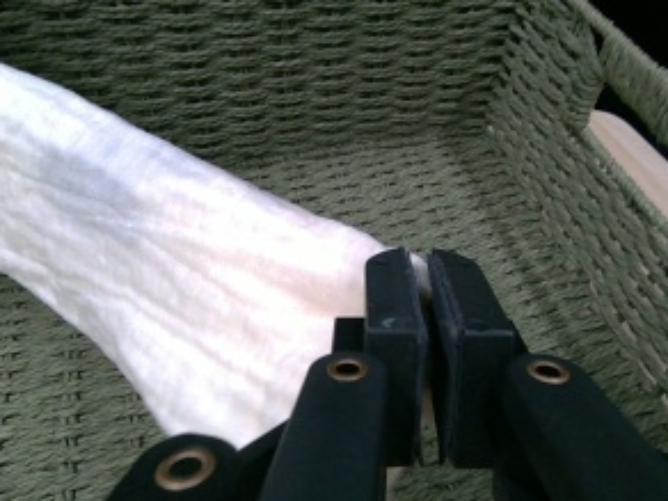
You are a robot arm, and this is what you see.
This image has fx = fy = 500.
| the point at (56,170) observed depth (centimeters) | 14.3 |
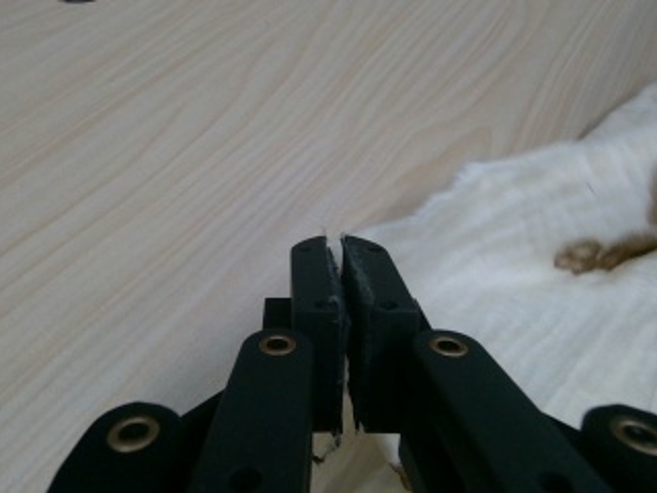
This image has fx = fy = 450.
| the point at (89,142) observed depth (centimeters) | 21.0 |
